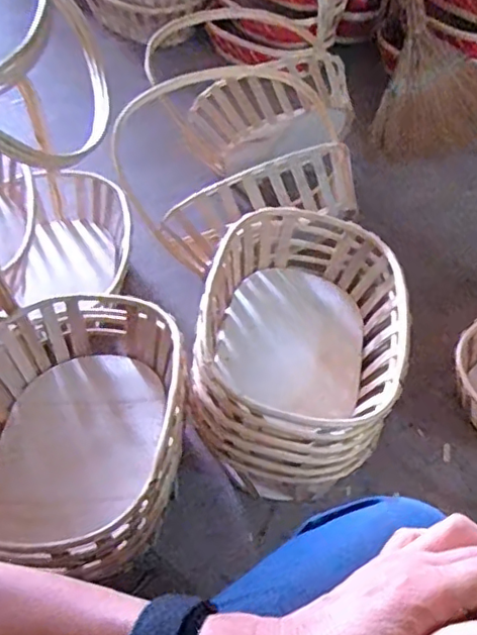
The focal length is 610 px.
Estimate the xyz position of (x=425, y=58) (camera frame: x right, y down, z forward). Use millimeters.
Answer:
(515, -707, 1666)

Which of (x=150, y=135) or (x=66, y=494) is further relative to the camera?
(x=150, y=135)

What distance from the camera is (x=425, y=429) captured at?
1.00 meters

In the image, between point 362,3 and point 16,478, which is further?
point 362,3

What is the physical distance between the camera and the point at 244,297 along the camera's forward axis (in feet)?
3.30

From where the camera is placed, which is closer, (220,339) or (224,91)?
(220,339)

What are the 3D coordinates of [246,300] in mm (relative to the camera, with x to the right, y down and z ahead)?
(15, -27, 1007)

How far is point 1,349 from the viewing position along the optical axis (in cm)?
93.0

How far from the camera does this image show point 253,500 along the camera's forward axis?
0.98 meters

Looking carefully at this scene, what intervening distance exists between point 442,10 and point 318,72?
0.44 m

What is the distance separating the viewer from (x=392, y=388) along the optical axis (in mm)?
811

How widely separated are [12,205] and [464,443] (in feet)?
3.08

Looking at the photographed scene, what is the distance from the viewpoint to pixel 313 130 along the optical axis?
1.37 metres

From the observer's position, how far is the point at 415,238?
138.6 cm

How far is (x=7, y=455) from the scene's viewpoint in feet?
2.88

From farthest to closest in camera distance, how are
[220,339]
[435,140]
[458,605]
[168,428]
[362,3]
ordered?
[362,3]
[435,140]
[220,339]
[168,428]
[458,605]

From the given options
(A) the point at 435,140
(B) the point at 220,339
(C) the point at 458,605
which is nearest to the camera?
(C) the point at 458,605

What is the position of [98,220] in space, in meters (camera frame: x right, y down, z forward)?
(-0.300, -0.209, 1.379)

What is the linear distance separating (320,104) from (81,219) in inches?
22.48

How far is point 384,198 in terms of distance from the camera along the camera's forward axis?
1.45 metres

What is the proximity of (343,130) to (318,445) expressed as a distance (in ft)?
3.06

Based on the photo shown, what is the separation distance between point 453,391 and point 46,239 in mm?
915

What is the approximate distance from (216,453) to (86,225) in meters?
0.70
